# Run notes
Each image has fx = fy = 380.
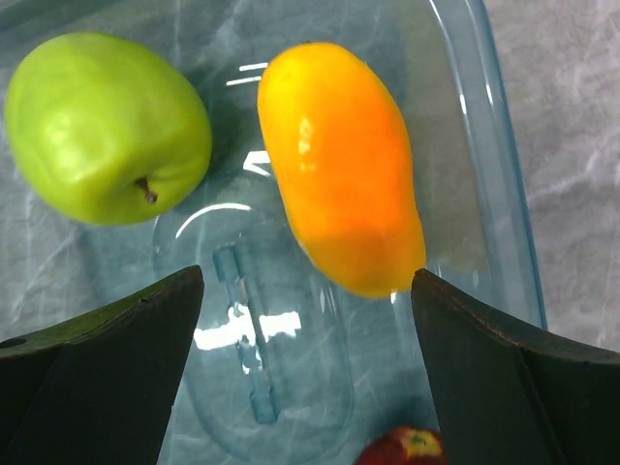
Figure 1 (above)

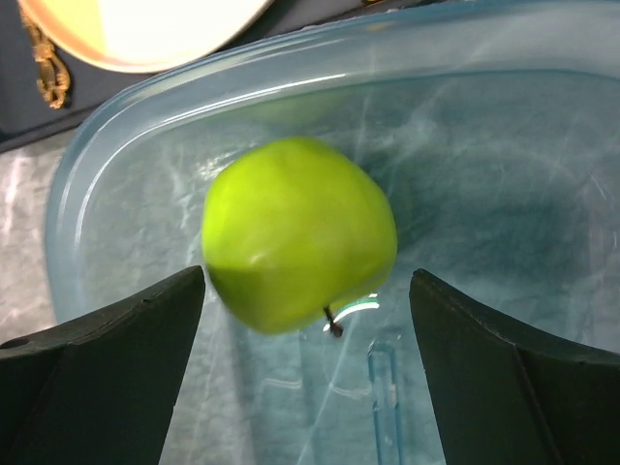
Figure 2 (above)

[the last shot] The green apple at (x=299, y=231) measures 7.4 centimeters across.
